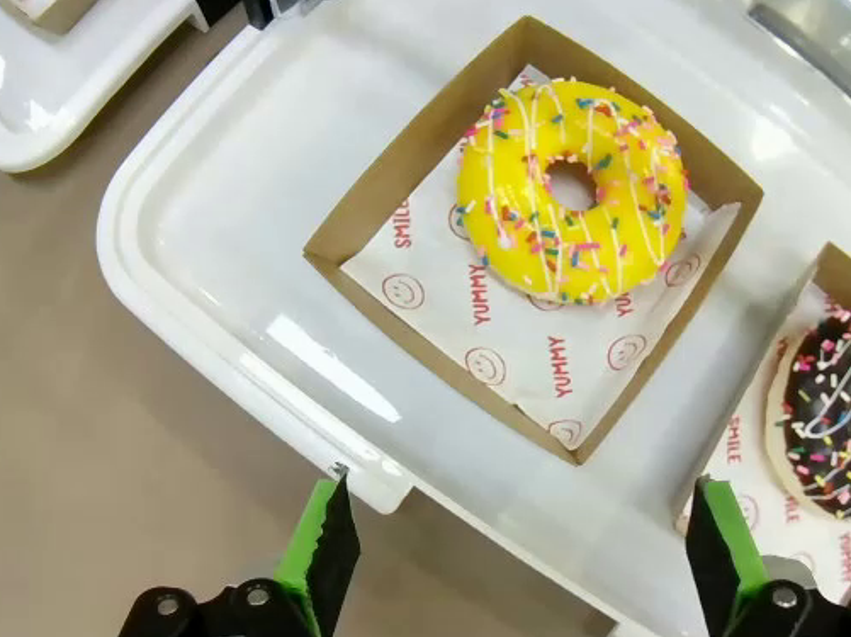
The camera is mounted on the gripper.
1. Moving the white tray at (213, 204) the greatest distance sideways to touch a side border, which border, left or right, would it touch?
Right.
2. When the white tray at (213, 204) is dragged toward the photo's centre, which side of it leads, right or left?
Right.
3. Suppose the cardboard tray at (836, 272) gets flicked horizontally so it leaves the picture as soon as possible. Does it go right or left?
Right.
